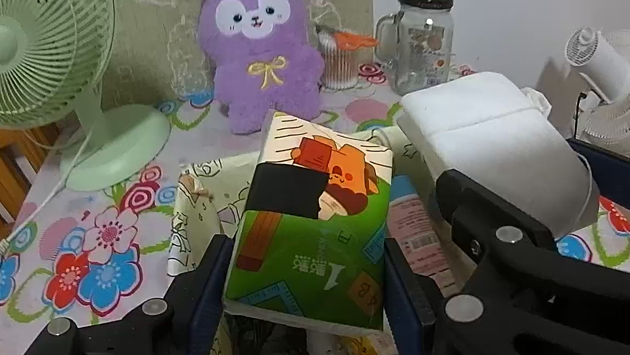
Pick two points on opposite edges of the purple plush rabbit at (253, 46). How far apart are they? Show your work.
Real span ≈ 12.0 cm
Edges: (211, 59), (306, 32)
Span in pixels = √((306 − 211)² + (59 − 32)²) = 99 px
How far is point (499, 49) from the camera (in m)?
0.57
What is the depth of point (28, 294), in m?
0.24
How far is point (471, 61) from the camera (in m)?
0.58
